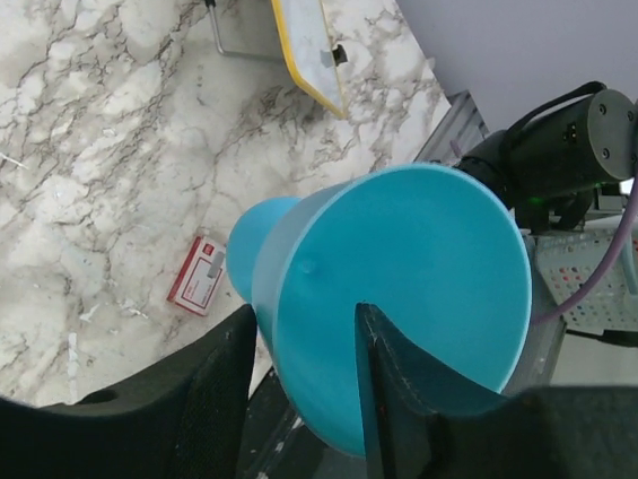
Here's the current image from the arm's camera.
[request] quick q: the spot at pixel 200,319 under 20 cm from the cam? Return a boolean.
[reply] False
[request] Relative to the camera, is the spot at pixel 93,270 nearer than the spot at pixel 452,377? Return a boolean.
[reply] False
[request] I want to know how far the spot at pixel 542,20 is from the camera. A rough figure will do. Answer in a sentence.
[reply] The distance between the camera and the spot at pixel 542,20 comes out to 65 cm.
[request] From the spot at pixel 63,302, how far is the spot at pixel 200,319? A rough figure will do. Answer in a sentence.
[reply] The estimated distance from the spot at pixel 200,319 to the spot at pixel 63,302 is 12 cm.
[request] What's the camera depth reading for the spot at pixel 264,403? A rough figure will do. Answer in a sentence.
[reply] Looking through the camera, the spot at pixel 264,403 is about 46 cm away.
